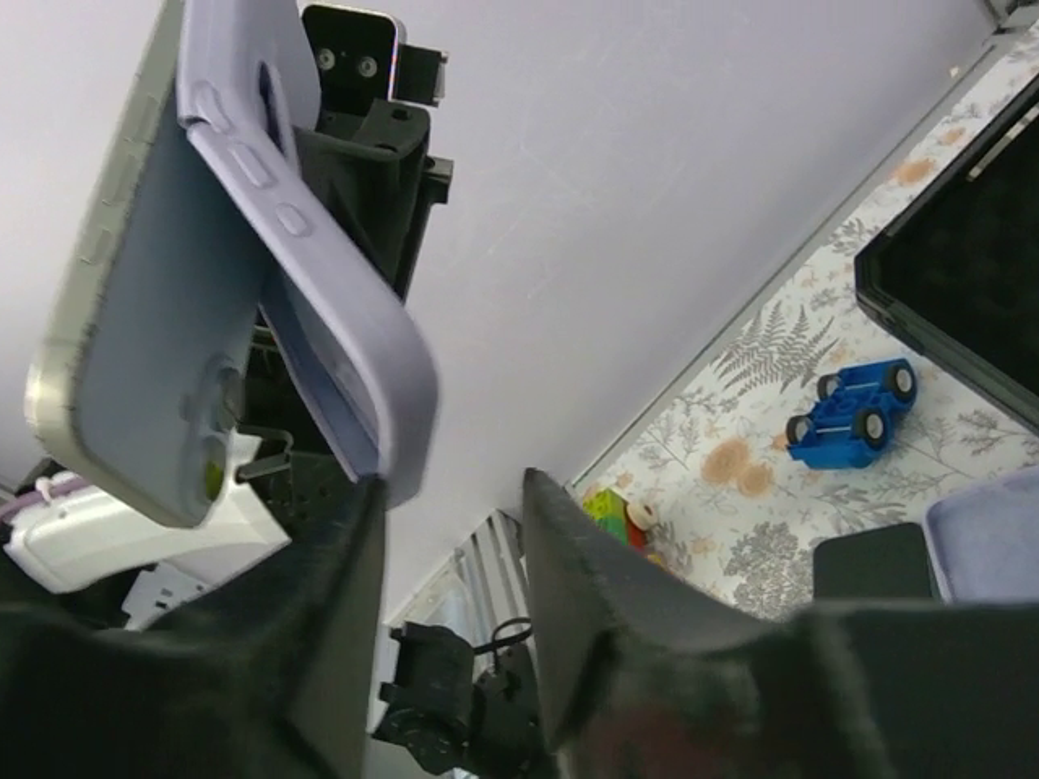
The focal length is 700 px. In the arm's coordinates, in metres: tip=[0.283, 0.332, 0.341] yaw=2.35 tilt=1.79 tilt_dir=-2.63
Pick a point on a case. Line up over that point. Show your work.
Case: at (1000, 271)
Spot straight below the gripper: (455, 483)
Gap right in the image ≈ 0.140 m
Gap up in the image ≈ 0.174 m
Image right, in the arm's axes = (cos(yaw), sin(yaw)) = (cos(2.35), sin(2.35)) = (-0.703, 0.711)
Image up, in the arm's axes = (-sin(yaw), cos(yaw)) = (-0.711, -0.703)
Move = gap right × image right + gap up × image up = 0.140 × (-0.703, 0.711) + 0.174 × (-0.711, -0.703) = (-0.222, -0.023) m
New position = tip + move = (0.283, 0.332) + (-0.222, -0.023) = (0.061, 0.309) m
Distance to move = √((-0.222)² + (-0.023)²) = 0.223 m
Lined up before the move (within 0.02 m)? 0.223 ≥ 0.02, so no
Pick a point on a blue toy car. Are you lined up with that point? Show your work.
Blue toy car: at (841, 434)
Spot straight below the gripper: (455, 483)
Gap right in the image ≈ 0.035 m
Gap up in the image ≈ 0.260 m
Image right, in the arm's axes = (cos(yaw), sin(yaw)) = (cos(2.35), sin(2.35)) = (-0.703, 0.711)
Image up, in the arm's axes = (-sin(yaw), cos(yaw)) = (-0.711, -0.703)
Move = gap right × image right + gap up × image up = 0.035 × (-0.703, 0.711) + 0.260 × (-0.711, -0.703) = (-0.209, -0.158) m
New position = tip + move = (0.283, 0.332) + (-0.209, -0.158) = (0.074, 0.174) m
Distance to move = √((-0.209)² + (-0.158)²) = 0.262 m
Lined up (within 0.02 m)? 0.262 ≥ 0.02, so no
